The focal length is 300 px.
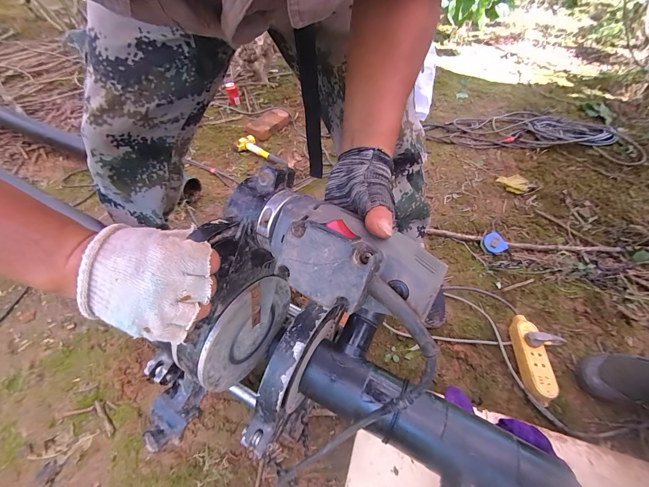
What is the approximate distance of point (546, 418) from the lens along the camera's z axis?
63.9 cm

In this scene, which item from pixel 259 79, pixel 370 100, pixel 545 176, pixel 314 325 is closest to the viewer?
pixel 370 100

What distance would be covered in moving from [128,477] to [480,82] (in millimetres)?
2712

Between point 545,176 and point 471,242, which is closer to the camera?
point 471,242

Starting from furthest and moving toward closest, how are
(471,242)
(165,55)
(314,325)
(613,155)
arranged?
(613,155)
(471,242)
(165,55)
(314,325)

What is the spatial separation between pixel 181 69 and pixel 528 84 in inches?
98.81

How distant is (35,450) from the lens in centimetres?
61.4

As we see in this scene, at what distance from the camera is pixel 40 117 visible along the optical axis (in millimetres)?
1914

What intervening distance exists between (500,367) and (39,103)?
287.3 centimetres

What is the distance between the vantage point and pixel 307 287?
0.785 ft

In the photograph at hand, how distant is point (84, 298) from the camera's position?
0.255 m

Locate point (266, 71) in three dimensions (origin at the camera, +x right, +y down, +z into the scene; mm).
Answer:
(-381, -1130, 1991)

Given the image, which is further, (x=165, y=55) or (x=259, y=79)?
(x=259, y=79)

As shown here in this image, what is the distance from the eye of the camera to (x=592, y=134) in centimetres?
144.0

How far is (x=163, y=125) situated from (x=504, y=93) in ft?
7.203

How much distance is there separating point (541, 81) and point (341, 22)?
2.472 m

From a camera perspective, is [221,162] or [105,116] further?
[221,162]

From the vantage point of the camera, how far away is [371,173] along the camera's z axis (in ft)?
1.016

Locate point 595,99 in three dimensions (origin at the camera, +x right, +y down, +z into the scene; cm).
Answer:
(167.0, -89.0, 186.7)

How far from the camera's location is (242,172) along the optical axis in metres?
1.370

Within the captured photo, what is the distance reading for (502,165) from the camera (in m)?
1.311

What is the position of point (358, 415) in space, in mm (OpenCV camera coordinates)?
(48, 245, 429)

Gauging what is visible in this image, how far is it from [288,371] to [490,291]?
72.1 cm
